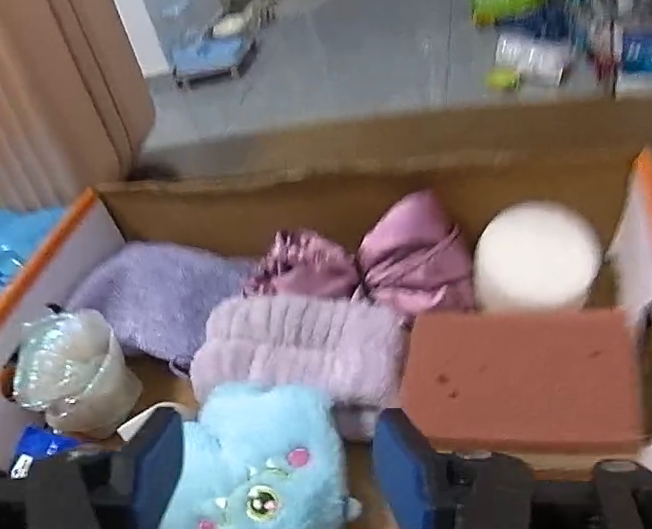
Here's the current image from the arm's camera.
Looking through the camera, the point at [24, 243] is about 40.4 cm away.
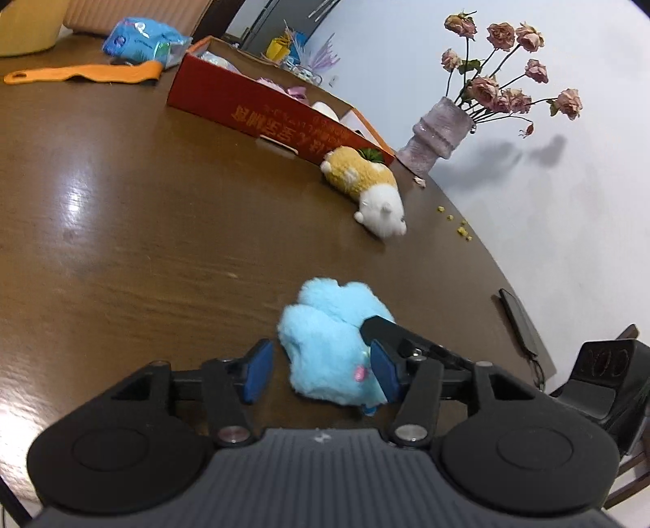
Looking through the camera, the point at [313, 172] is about 38.5 cm away.
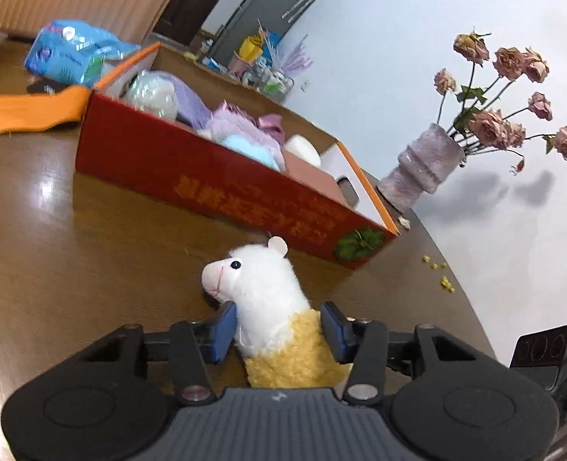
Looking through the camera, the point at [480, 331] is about 55.6 cm away.
